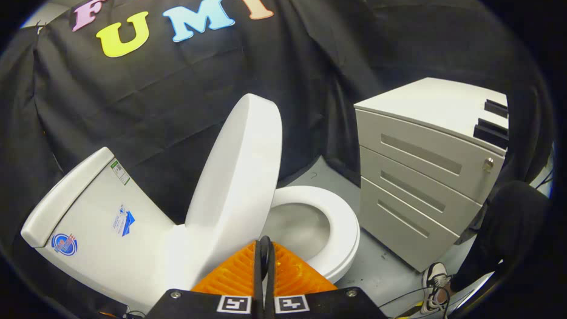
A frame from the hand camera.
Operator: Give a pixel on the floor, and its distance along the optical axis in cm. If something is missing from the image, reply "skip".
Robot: 377,274, 51.6 cm
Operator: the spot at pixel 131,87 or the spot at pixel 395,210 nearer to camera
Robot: Of the spot at pixel 131,87 and the spot at pixel 395,210, the shallower in depth is the spot at pixel 395,210.
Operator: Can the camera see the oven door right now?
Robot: No
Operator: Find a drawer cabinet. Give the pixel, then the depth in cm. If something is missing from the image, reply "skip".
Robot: 428,177, 33.1 cm
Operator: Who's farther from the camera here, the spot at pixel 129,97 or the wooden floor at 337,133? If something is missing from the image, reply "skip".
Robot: skip
